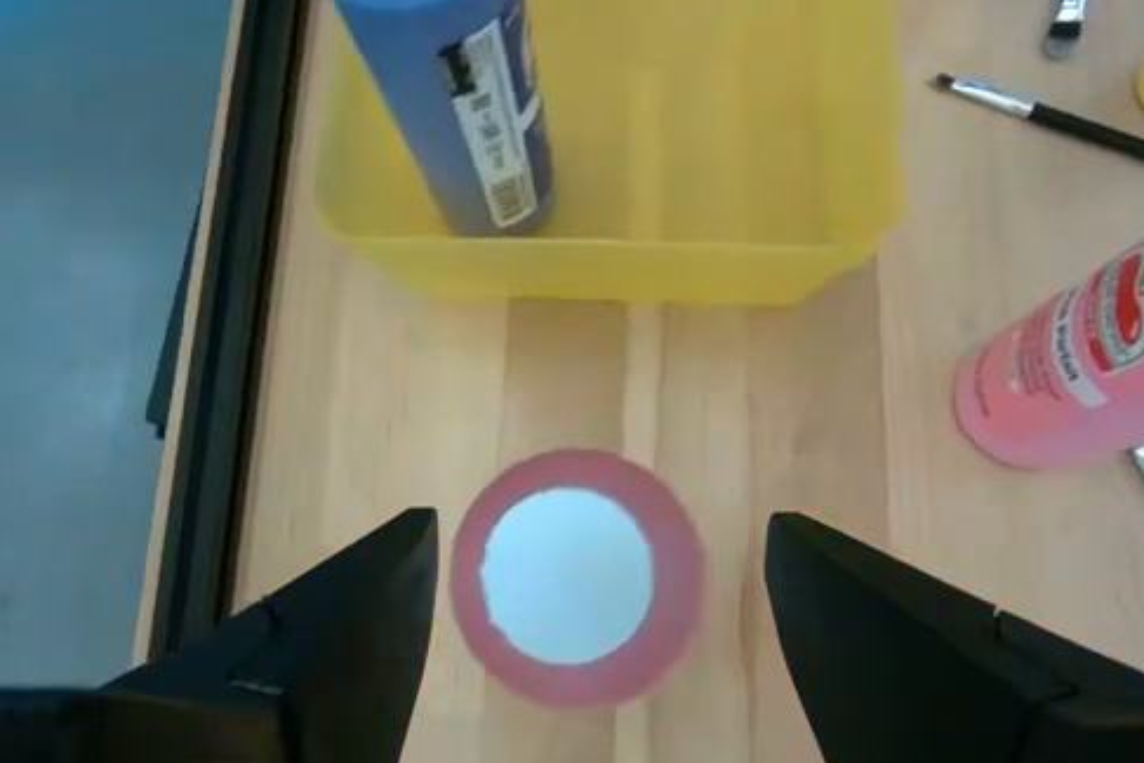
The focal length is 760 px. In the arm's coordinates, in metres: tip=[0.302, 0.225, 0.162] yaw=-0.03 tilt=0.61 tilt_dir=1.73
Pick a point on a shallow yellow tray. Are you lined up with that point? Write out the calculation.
Shallow yellow tray: pixel (719, 81)
Spot straight below the gripper: (603, 548)
Error right in the image ~ 0.046 m
Error up in the image ~ 0.200 m
Image right, in the arm's axes = (cos(yaw), sin(yaw)) = (cos(-0.03), sin(-0.03)) = (1.000, -0.030)
Image up, in the arm's axes = (-sin(yaw), cos(yaw)) = (0.030, 1.000)
Move = error right * image right + error up * image up = 0.046 * (1.000, -0.030) + 0.200 * (0.030, 1.000) = (0.052, 0.199) m
Goal = tip + move = (0.302, 0.225) + (0.052, 0.199) = (0.354, 0.424) m
Length of the move = sqrt(0.052**2 + 0.199**2) = 0.206 m
Lined up (within 0.02 m)? 0.206 >= 0.02, so no
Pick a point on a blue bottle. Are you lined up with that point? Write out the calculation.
Blue bottle: pixel (441, 36)
Spot straight below the gripper: (603, 548)
Error right in the image ~ -0.038 m
Error up in the image ~ 0.127 m
Image right, in the arm's axes = (cos(yaw), sin(yaw)) = (cos(-0.03), sin(-0.03)) = (1.000, -0.030)
Image up, in the arm's axes = (-sin(yaw), cos(yaw)) = (0.030, 1.000)
Move = error right * image right + error up * image up = -0.038 * (1.000, -0.030) + 0.127 * (0.030, 1.000) = (-0.034, 0.128) m
Goal = tip + move = (0.302, 0.225) + (-0.034, 0.128) = (0.268, 0.353) m
Length of the move = sqrt((-0.034)**2 + 0.128**2) = 0.132 m
Lined up (within 0.02 m)? 0.132 >= 0.02, so no
